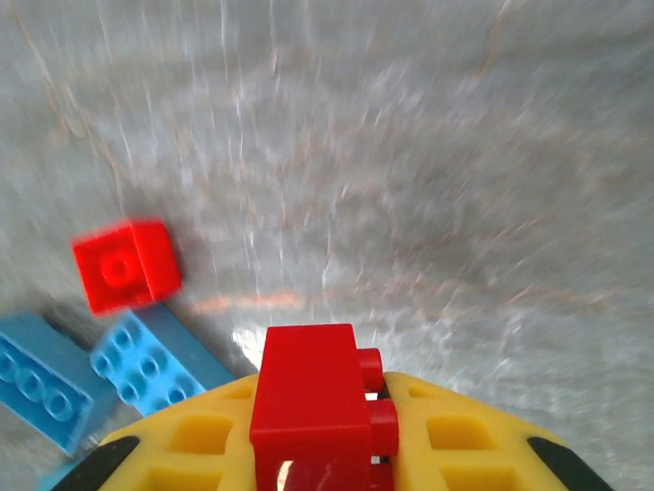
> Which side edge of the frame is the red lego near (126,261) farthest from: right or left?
Right
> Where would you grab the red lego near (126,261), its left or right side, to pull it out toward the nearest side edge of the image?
Left
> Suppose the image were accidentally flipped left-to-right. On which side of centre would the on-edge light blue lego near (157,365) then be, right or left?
Right
